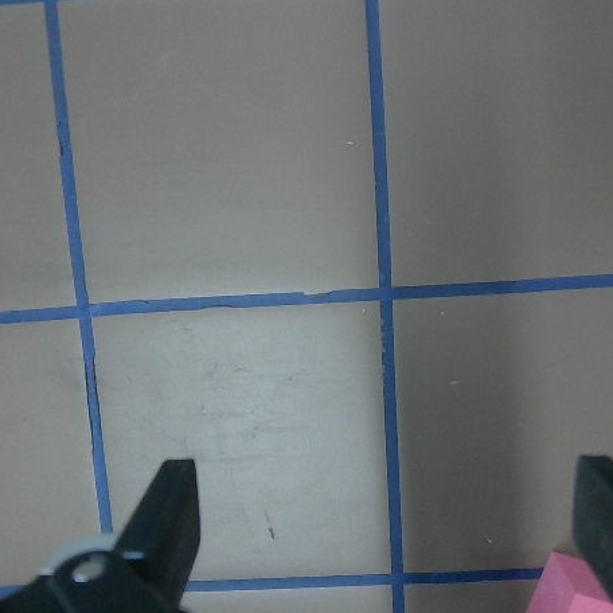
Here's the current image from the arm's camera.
* **claw alignment to the pink cube seen at column 573, row 609:** Right 0.150 metres; down 0.227 metres.
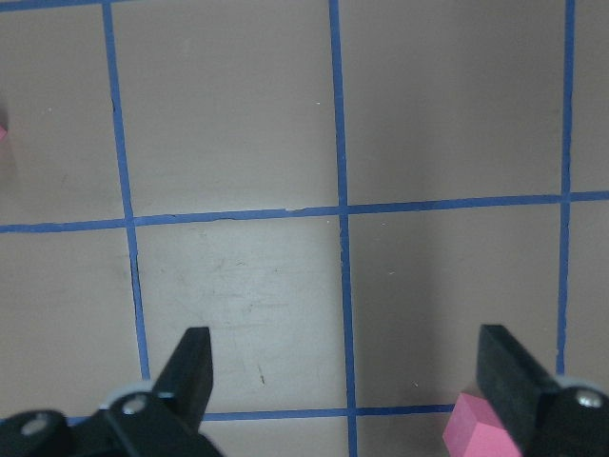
* **claw alignment to the pink cube seen at column 474, row 433:** Right 0.147 metres; down 0.227 metres.
